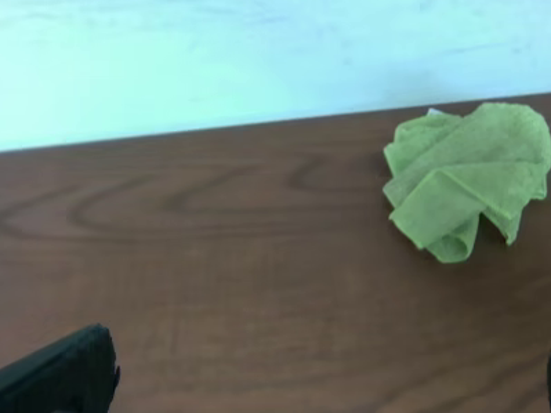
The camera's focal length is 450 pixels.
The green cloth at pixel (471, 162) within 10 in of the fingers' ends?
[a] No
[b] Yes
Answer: a
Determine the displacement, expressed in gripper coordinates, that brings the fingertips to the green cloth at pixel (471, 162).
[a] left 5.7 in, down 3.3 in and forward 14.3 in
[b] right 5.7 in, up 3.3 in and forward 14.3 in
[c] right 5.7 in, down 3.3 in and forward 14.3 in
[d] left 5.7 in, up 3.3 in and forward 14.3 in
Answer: c
